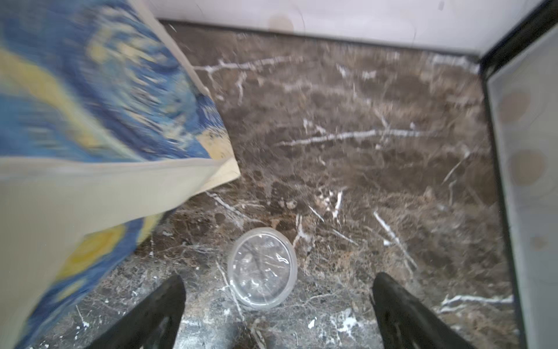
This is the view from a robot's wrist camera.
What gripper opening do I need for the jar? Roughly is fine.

80 millimetres

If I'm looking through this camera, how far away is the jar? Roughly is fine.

218 millimetres

